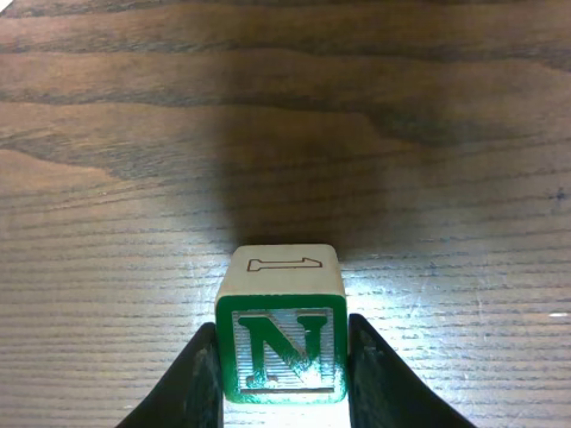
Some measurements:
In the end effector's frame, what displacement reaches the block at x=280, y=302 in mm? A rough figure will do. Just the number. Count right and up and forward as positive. (+1, +14, +1)
